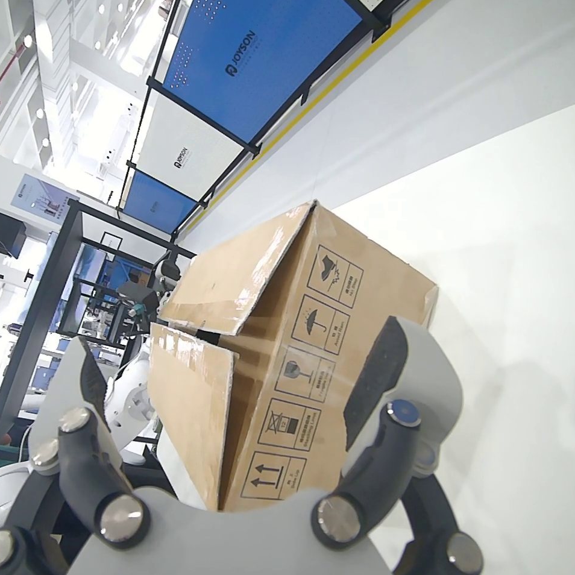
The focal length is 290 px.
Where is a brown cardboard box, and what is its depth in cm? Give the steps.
Location: (299, 295)
Edges: (197, 489), (346, 223)
Size in pixels = sqrt((346 - 197)**2 + (489 - 223)**2) = 305 px
Real size ~ 23.5 cm
Distance from the camera = focal length * real size / size in pixels = 290 * 23.5 / 305 = 22.3 cm
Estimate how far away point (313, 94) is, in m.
2.30
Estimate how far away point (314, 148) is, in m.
2.00
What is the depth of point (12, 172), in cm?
282.1
